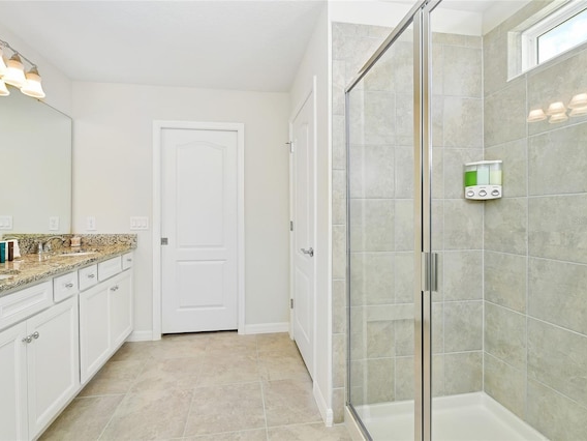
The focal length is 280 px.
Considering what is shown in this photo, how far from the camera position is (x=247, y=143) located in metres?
2.84

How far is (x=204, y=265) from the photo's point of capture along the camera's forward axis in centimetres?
282

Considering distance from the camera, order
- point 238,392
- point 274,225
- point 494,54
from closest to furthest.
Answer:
point 494,54
point 238,392
point 274,225

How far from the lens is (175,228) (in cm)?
276

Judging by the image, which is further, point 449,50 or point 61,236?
point 61,236

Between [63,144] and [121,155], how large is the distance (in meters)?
0.46

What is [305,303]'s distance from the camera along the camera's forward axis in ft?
7.31

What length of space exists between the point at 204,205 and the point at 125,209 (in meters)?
0.74

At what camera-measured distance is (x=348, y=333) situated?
5.49ft

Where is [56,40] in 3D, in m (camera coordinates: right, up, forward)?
(-1.75, 1.32, 1.99)

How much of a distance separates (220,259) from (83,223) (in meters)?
1.33

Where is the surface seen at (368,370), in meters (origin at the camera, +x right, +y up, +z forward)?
(0.41, -0.82, 1.57)

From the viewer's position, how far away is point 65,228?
245 centimetres

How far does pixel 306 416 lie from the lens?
171 cm

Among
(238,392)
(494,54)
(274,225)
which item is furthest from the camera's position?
(274,225)

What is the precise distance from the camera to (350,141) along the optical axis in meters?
1.66

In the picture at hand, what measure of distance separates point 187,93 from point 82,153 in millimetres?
1152

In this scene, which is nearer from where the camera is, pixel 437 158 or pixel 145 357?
pixel 437 158

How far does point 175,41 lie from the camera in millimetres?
2026

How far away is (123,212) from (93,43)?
1390 mm

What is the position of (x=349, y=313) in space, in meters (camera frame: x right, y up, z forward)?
(0.32, -0.54, 1.67)

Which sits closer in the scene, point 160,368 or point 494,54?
point 494,54

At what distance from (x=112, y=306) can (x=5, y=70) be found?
172 cm
